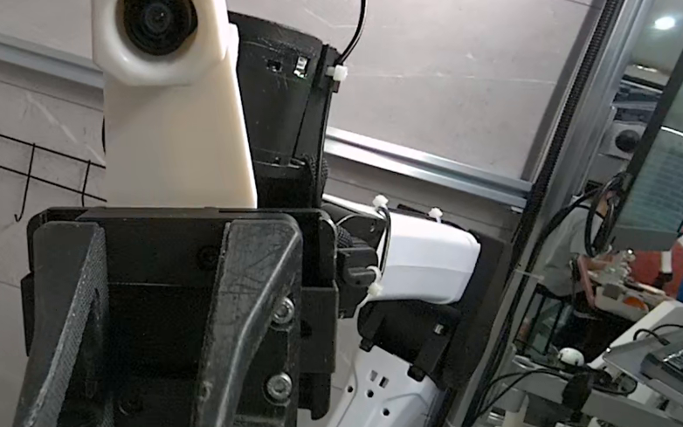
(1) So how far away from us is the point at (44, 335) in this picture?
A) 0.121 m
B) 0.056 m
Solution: A
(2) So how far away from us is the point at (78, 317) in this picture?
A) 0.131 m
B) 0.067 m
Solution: A
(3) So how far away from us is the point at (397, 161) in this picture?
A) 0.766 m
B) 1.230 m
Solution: A
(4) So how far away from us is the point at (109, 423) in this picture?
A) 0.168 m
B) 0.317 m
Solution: A
